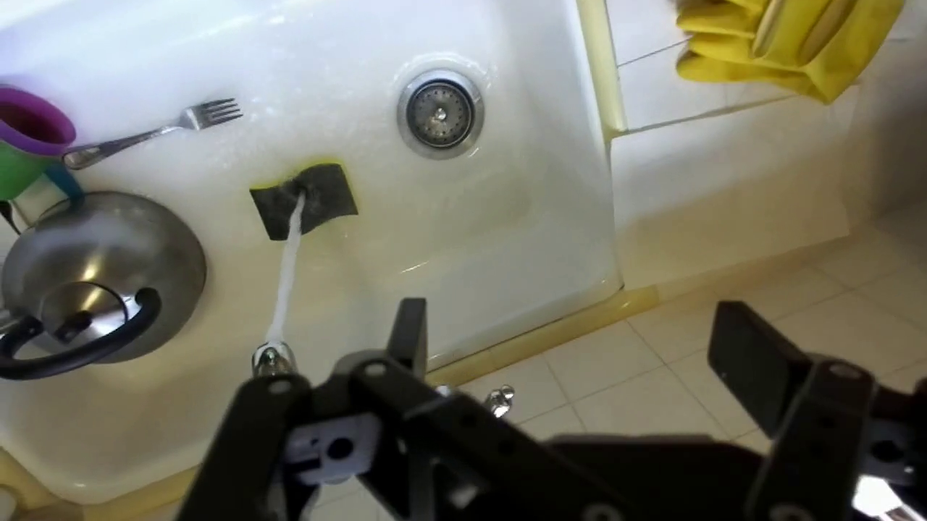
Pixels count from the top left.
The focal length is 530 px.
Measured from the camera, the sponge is 0.659m away.
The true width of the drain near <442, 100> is 0.109m.
